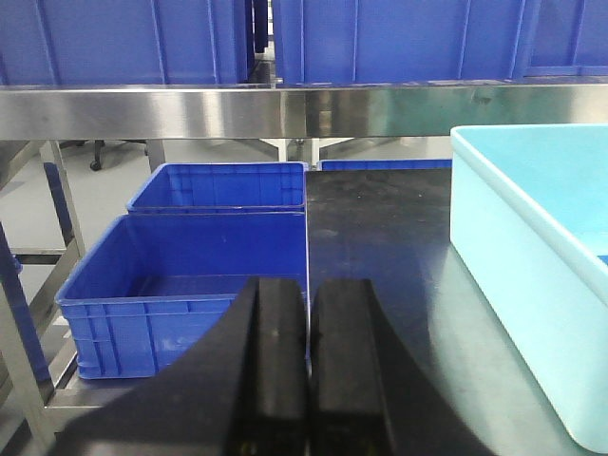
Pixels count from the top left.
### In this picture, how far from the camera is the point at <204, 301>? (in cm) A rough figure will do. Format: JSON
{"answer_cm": 72}

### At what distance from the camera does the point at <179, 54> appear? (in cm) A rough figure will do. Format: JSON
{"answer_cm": 59}

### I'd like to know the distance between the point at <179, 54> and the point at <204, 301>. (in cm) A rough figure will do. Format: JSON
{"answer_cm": 36}

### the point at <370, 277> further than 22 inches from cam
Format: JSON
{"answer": false}

